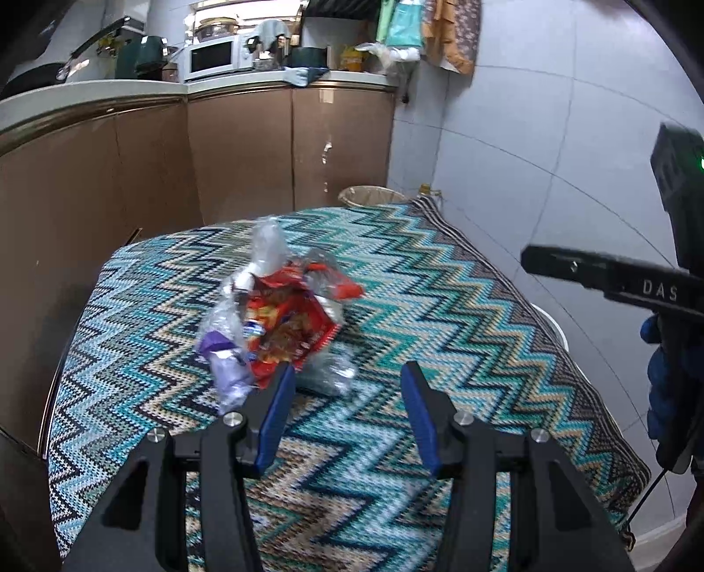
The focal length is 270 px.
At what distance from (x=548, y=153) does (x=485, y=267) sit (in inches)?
20.22

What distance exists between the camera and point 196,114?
789 mm

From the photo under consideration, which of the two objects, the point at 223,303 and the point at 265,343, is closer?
the point at 265,343

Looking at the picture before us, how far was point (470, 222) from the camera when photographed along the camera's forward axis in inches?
36.41

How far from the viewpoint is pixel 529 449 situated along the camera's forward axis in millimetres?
58

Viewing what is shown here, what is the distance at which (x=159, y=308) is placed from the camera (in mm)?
257

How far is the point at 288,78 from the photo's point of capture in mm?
794

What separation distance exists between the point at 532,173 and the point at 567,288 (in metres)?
0.343

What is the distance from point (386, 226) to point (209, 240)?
10.99 inches

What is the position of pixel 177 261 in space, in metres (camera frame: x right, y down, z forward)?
(-0.238, -0.049, 0.321)

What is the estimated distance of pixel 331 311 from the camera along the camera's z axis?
0.731 feet

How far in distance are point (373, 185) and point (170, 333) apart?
1.100 metres

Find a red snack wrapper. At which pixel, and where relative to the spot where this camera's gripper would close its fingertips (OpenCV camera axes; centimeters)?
(287,331), offset (-4.5, -0.9, 6.2)

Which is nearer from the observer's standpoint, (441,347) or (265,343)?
(265,343)

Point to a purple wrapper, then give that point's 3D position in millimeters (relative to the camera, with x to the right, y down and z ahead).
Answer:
(225,366), at (-83, 47, 165)

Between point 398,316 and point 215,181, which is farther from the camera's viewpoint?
point 215,181

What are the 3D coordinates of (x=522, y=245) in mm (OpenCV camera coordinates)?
(533, -154, 696)

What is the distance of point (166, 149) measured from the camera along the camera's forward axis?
63.8 centimetres

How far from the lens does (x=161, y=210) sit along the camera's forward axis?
0.648m
